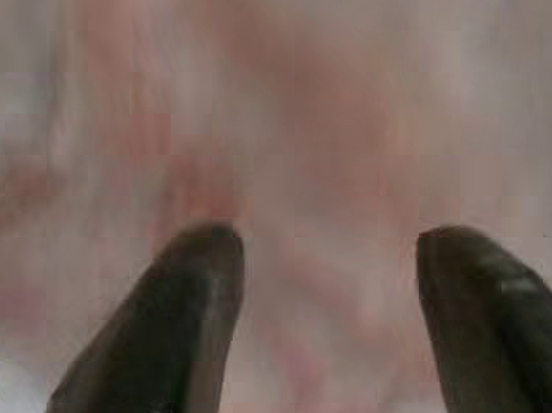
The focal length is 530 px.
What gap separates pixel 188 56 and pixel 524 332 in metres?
0.12

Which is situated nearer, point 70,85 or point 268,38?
point 268,38

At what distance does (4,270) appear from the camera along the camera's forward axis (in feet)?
1.04

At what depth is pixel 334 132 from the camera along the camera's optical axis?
0.15m

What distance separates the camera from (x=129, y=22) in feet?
0.49

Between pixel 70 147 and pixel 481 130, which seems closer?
pixel 481 130

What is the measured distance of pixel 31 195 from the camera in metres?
0.24

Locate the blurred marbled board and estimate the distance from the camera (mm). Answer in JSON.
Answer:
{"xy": [308, 88], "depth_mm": 143}

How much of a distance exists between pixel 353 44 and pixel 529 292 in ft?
0.26

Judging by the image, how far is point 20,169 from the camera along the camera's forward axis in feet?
0.74

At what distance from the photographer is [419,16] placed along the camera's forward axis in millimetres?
117

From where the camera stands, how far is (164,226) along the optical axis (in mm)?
221

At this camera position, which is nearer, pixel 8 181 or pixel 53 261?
pixel 8 181

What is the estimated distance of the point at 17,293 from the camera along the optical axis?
0.34m

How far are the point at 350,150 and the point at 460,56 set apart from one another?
0.04m

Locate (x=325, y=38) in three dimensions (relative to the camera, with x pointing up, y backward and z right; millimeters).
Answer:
(42, -129, 12)

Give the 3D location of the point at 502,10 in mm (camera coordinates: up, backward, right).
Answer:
(42, -110, 49)

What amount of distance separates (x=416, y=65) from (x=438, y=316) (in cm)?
6.9
